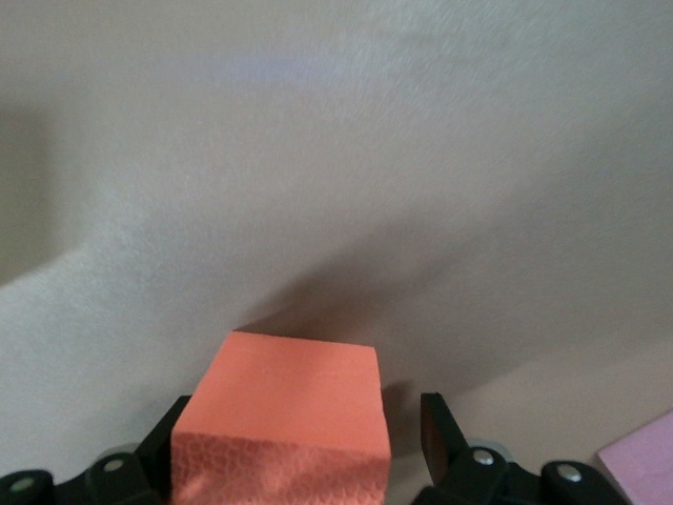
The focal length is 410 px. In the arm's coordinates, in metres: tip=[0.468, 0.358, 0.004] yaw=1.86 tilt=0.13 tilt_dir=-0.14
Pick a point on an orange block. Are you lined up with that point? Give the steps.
Orange block: at (281, 425)
Spot straight below the gripper: (314, 392)
Error right in the image ≈ -0.003 m
Error up in the image ≈ 0.024 m, after correcting for the viewing angle (in raw pixels, the point is below the landing spot)
Image right, in the arm's axes = (cos(yaw), sin(yaw)) = (cos(1.86), sin(1.86)) = (-0.285, 0.958)
Image up, in the arm's axes = (-sin(yaw), cos(yaw)) = (-0.958, -0.285)
Move = error right × image right + error up × image up = -0.003 × (-0.285, 0.958) + 0.024 × (-0.958, -0.285) = (-0.022, -0.010) m
New position = tip + move = (0.468, 0.358) + (-0.022, -0.010) = (0.446, 0.348) m
Distance to move = √((-0.022)² + (-0.010)²) = 0.024 m
Lined up (within 0.02 m)? 0.024 ≥ 0.02, so no
